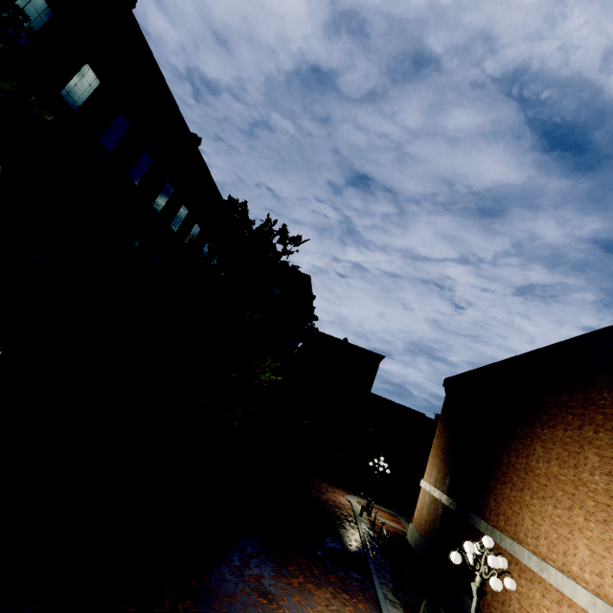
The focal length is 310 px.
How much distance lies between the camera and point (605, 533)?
7465mm

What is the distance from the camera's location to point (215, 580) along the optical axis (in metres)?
8.13

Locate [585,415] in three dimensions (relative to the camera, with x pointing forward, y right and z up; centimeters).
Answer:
(930, 847, -330)

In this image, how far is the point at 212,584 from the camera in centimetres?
795

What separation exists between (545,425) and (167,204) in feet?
58.6

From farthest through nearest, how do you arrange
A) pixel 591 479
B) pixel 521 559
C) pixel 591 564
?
pixel 521 559 > pixel 591 479 > pixel 591 564

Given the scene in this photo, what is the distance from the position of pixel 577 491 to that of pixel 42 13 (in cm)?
1939

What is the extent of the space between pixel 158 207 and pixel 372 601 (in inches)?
689

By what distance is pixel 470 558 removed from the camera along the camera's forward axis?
789 centimetres

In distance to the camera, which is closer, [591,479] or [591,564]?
[591,564]

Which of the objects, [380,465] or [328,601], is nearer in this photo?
[328,601]

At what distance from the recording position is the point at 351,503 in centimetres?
2178

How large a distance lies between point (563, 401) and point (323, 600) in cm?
1004

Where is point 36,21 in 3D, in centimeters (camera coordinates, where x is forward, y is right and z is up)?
(793, -697, 737)

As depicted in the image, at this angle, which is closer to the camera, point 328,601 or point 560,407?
point 328,601

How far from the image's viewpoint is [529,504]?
404 inches

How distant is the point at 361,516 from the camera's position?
1923 centimetres

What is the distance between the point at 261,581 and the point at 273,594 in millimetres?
498

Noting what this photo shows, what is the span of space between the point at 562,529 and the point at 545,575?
1.34m

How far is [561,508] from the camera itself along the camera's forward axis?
29.4ft

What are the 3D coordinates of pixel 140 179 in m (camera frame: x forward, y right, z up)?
(12.59, -6.82, 5.21)

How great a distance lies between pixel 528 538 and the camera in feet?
32.0

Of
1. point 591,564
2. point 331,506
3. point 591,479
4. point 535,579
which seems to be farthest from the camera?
point 331,506
